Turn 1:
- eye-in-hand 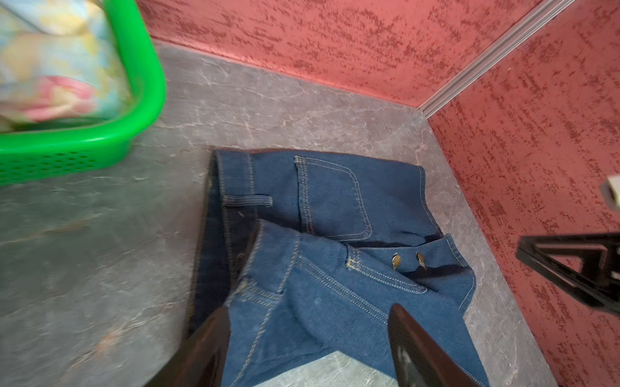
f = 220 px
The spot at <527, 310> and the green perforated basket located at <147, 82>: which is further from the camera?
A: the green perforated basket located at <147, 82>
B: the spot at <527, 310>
B
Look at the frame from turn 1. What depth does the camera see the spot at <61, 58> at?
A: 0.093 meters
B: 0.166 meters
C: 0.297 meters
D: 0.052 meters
B
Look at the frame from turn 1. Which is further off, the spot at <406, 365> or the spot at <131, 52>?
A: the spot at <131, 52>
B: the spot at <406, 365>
A
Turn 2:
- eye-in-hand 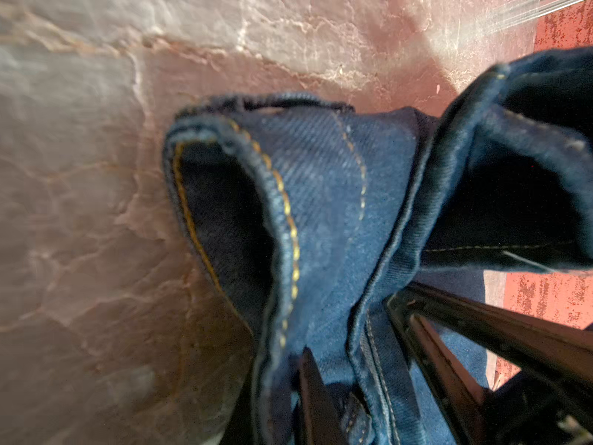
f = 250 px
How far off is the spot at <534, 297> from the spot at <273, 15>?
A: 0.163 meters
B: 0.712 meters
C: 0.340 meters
B
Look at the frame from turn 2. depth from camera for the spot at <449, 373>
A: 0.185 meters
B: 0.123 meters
B
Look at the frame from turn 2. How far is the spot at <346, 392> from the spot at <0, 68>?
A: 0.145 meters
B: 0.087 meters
A
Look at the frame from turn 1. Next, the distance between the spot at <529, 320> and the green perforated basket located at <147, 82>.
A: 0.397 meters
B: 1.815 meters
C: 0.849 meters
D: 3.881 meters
C
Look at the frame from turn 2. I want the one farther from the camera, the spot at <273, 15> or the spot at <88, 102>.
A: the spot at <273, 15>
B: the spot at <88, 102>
A
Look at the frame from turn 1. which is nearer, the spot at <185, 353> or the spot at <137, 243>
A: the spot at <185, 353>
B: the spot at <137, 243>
A
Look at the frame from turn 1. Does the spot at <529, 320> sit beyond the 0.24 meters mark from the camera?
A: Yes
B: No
A
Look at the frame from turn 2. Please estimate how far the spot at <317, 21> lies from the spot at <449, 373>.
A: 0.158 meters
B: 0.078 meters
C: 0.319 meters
A
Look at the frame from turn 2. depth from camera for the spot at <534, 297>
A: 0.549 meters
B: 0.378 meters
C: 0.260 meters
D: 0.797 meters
A
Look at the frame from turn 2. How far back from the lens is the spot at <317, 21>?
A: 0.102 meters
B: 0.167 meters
A
